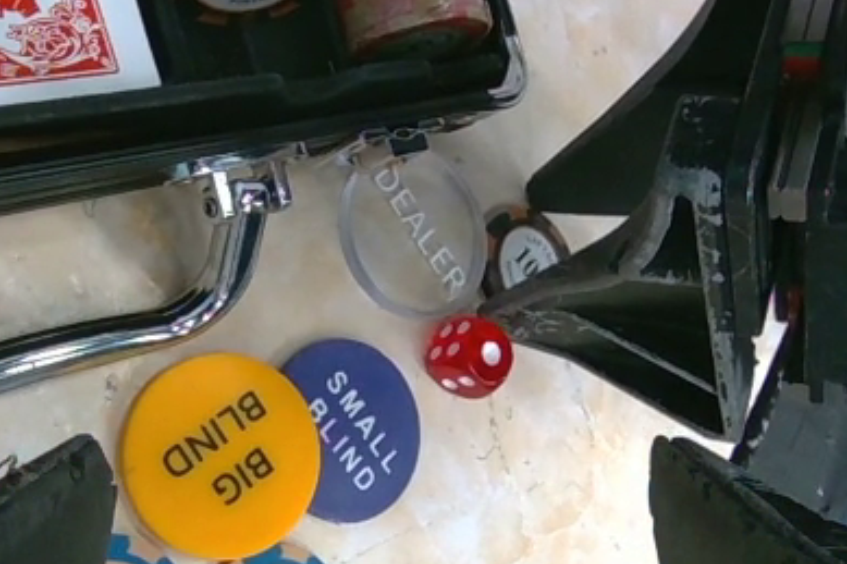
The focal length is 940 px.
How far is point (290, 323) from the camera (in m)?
0.245
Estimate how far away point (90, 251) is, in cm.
21.6
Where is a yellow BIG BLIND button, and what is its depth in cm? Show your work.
Pixel: (218, 438)
Edges: (219, 353), (219, 558)
Apparent size = 558 - 353 = 205 px
Actual size: about 4.8 cm
Distance = focal length * actual size / apparent size = 940 * 4.8 / 205 = 22.0 cm
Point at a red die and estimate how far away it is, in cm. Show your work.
Pixel: (469, 349)
Edges: (434, 338), (506, 374)
Apparent size = sqrt((506 - 434)^2 + (374 - 338)^2) = 80 px
Actual size: about 2.2 cm
Distance = focal length * actual size / apparent size = 940 * 2.2 / 80 = 25.9 cm
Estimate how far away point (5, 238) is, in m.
0.205
